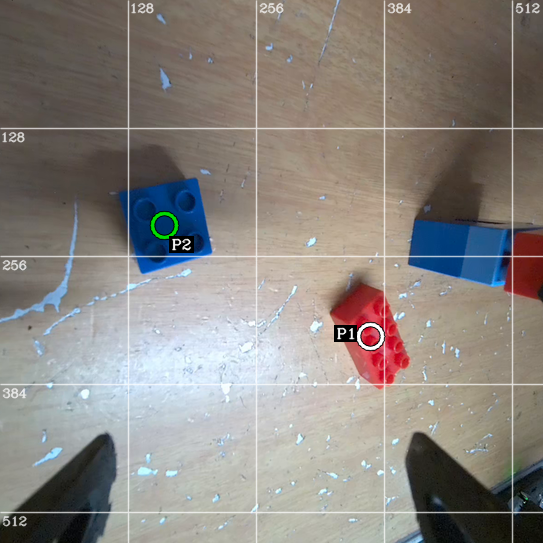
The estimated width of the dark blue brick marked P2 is 3.1 centimetres.
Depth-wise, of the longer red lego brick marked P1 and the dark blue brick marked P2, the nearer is the dark blue brick.
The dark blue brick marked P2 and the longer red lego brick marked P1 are 14.8 centimetres apart.
